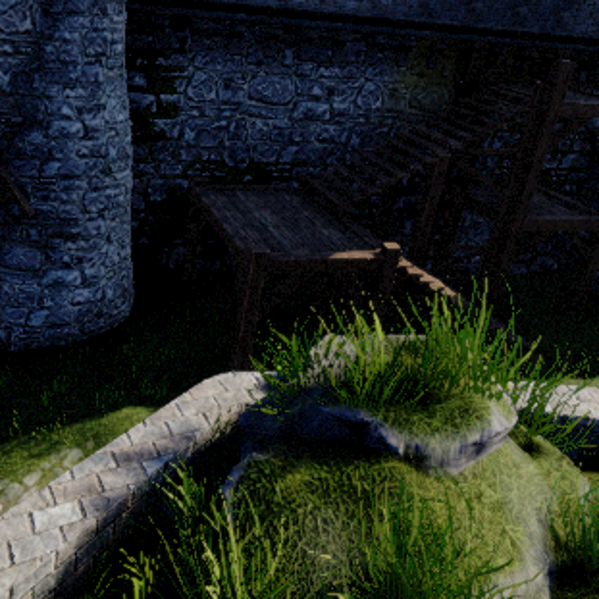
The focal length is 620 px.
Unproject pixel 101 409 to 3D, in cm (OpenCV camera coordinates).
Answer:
(-387, 207, 1196)

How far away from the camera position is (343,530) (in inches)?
177

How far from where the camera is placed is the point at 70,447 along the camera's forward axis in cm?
1137

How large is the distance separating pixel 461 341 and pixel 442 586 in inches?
73.0

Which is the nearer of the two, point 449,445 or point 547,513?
point 449,445

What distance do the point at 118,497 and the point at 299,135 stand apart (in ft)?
45.0

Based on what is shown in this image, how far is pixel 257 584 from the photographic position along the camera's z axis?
4.23 metres

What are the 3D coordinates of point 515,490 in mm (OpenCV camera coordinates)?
(1471, 1294, 5213)

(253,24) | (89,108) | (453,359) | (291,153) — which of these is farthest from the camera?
(291,153)

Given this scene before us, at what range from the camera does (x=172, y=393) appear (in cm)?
1291

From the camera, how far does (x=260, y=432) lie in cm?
519

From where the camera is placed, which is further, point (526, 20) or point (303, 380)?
point (526, 20)

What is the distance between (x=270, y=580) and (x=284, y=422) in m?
1.19

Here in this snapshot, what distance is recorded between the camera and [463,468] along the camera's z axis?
198 inches

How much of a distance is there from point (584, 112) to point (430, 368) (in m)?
13.1

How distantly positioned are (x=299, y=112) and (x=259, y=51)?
2163mm

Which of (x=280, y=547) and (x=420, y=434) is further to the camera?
(x=420, y=434)

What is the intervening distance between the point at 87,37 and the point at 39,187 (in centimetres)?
328

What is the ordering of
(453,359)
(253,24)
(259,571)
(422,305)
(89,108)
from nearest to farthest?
(259,571) → (453,359) → (89,108) → (253,24) → (422,305)

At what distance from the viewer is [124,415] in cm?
1206

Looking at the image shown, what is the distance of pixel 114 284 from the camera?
13867 mm

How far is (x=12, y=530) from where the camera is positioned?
14.3 ft

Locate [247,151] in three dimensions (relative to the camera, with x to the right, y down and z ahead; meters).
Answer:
(-1.46, -4.11, 16.61)
